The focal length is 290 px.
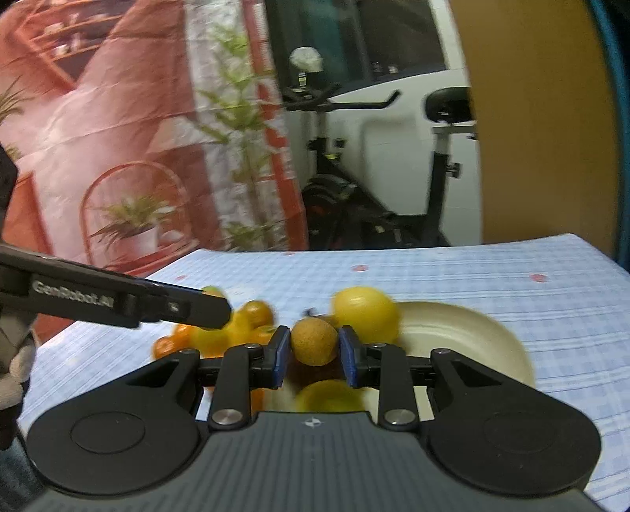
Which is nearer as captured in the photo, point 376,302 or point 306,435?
point 306,435

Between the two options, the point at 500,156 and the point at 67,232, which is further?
the point at 67,232

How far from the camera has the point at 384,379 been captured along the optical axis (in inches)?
2.91

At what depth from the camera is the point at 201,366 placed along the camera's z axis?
0.083m

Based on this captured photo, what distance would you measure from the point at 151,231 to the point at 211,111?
0.514m

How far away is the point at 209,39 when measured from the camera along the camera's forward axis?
2.967 ft

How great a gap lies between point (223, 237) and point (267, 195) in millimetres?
263

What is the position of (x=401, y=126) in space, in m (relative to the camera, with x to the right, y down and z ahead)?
(0.414, -0.629, 1.242)

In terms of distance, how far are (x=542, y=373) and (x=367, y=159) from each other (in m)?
1.430

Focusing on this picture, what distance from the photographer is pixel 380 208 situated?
1.128 metres

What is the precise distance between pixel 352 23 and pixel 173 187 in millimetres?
1343

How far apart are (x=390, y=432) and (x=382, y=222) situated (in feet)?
3.066

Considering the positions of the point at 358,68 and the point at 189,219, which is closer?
the point at 189,219

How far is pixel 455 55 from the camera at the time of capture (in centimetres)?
90.0

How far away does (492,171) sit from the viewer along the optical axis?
50.8cm

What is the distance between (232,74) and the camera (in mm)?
1012

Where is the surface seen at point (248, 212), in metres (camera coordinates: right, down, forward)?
(-0.267, -0.198, 1.191)

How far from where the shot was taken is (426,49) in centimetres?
104.7

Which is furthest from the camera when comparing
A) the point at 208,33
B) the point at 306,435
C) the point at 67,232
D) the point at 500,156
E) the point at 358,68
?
the point at 358,68

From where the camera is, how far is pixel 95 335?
374 millimetres

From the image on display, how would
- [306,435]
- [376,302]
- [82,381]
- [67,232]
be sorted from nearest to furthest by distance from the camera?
[306,435] < [376,302] < [82,381] < [67,232]

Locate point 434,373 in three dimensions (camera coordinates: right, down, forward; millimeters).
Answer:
(38, 35, 81)

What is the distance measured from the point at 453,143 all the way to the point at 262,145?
817 mm
